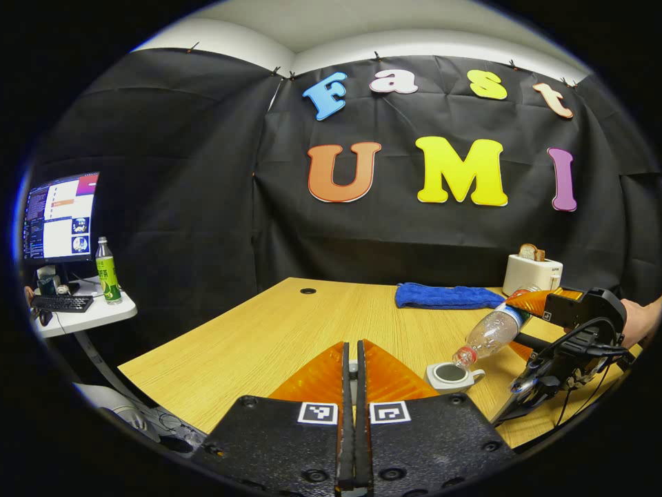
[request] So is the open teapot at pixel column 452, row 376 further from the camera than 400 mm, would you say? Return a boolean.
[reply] false
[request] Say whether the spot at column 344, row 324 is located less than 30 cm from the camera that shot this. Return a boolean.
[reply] false
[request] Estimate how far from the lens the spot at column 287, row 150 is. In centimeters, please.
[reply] Estimated at 91.6 cm.
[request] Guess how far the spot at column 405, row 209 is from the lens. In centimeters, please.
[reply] Depth: 75.0 cm.
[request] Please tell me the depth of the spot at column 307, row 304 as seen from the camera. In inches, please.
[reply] Looks like 23.3 in.
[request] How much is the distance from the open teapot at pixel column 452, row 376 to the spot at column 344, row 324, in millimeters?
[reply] Best guess: 301 mm.
